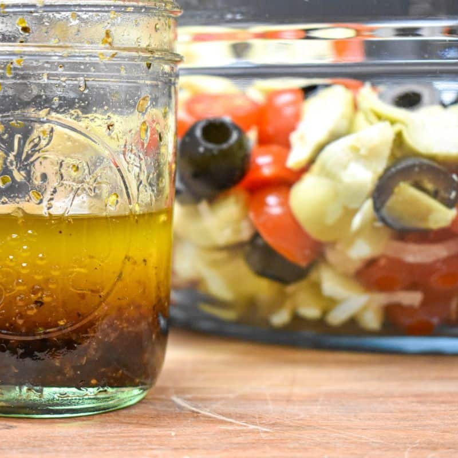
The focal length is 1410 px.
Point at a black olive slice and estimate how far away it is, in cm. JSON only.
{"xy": [272, 263], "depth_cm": 42.5}
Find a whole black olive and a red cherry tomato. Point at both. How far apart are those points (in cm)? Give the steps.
Whole black olive: pixel (213, 157), depth ~ 42.6 cm
Red cherry tomato: pixel (281, 225), depth ~ 42.1 cm
Gap in the image plane ~ 2.9 cm
Depth gap = 42.6 - 42.1 = 0.5 cm
Total distance = sqrt(gap in the image plane**2 + depth gap**2) = sqrt(2.9**2 + 0.5**2) = 2.9 cm
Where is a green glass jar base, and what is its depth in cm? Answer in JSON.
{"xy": [42, 401], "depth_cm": 36.1}
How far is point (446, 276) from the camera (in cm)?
41.9
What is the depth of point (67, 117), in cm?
35.7
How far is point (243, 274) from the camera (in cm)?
43.5
